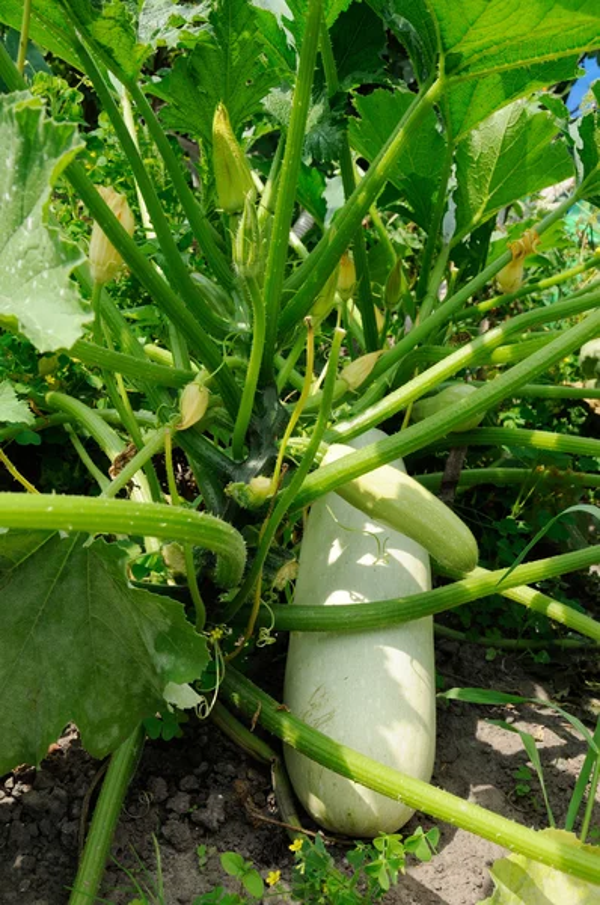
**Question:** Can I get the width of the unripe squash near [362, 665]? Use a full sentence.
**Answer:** The unripe squash near [362, 665] measures 11 cm across.

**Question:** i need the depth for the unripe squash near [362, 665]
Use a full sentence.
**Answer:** From the lens, the unripe squash near [362, 665] is about 116 cm away.

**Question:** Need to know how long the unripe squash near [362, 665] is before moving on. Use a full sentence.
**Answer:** Tip to tip, the unripe squash near [362, 665] measures about 31 cm.

